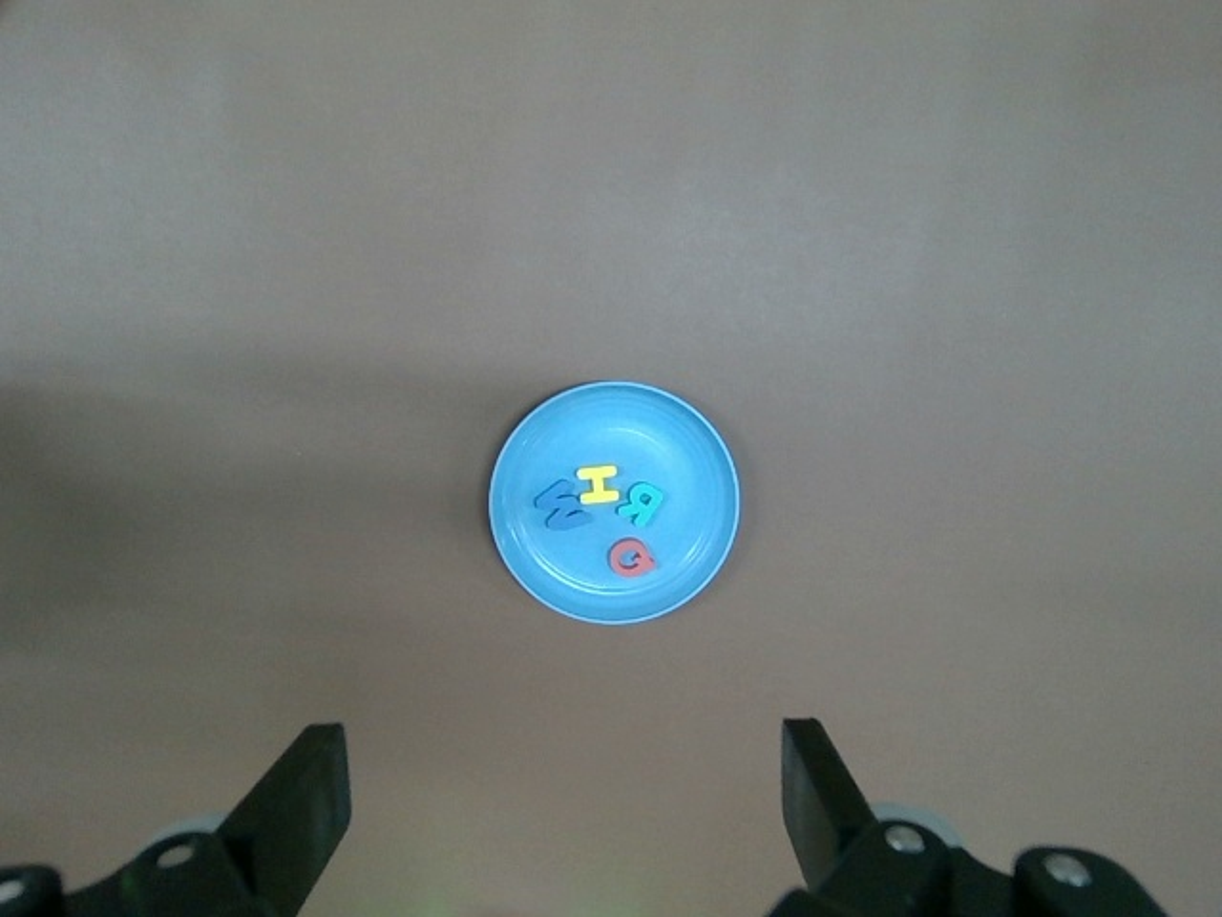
Operator: Where in the image do you see the blue plate, and how far from the camera (in cm)? If something is missing from the image, reply none.
Robot: column 516, row 535, 59.6 cm
